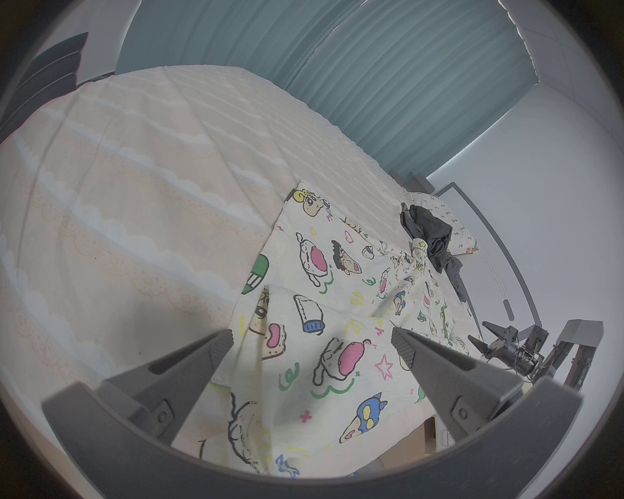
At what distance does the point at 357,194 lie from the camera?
419 mm

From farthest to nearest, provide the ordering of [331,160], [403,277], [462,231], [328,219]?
[462,231], [331,160], [403,277], [328,219]

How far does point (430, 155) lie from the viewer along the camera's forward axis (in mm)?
1403

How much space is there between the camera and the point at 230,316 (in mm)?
104

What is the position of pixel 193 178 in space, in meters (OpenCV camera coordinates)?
(-0.117, -0.070, 0.139)

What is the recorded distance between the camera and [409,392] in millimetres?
134

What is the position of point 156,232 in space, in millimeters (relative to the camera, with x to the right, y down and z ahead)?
(-114, -13, 97)

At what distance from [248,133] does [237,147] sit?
71mm

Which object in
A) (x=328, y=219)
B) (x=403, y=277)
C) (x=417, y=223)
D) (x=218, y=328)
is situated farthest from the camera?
(x=417, y=223)

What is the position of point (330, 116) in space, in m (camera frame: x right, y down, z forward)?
(0.161, -1.096, 1.162)

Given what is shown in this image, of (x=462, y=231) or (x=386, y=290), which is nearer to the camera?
(x=386, y=290)

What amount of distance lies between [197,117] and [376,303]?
0.374 m

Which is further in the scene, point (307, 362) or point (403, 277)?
point (403, 277)

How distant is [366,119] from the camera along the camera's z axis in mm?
1175

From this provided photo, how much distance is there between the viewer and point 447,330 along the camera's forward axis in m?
0.337

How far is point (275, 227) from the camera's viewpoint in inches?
6.33

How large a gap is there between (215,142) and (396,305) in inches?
13.04

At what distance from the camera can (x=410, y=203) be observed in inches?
41.95

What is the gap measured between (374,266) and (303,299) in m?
0.160

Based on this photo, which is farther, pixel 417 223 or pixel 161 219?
pixel 417 223

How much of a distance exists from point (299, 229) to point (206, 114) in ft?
0.887

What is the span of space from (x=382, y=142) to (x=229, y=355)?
5.890 ft

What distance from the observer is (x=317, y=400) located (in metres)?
0.087
